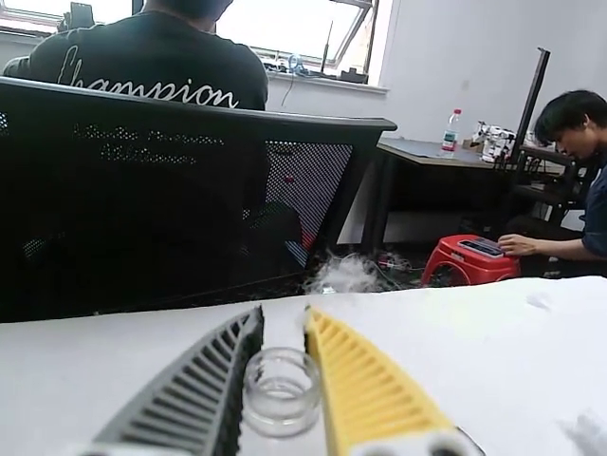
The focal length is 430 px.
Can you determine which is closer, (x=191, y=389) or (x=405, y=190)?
(x=191, y=389)

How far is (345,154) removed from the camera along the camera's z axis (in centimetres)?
52.2

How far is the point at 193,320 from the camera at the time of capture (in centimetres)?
38.0

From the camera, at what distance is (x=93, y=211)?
0.475m

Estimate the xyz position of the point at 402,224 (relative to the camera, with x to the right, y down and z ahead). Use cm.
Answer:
(56.6, -2.5, 246.3)

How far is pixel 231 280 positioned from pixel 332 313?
226 millimetres

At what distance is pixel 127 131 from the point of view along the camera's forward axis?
40.9cm

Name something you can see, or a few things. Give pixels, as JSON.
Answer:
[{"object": "black mesh chair", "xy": [191, 190]}, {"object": "clear bottle", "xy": [280, 389]}]

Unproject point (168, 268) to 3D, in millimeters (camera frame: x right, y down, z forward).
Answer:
(-175, 51, 549)

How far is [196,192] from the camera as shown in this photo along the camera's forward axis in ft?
1.605

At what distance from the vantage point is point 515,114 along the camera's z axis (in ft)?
8.445

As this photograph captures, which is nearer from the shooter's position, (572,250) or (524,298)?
(524,298)

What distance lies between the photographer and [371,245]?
7.377ft

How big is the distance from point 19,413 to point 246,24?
6.758ft

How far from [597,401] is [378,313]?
19.4 centimetres

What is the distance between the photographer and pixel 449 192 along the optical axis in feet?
7.925

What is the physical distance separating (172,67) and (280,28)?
63.31 inches

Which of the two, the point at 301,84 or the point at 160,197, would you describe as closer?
the point at 160,197
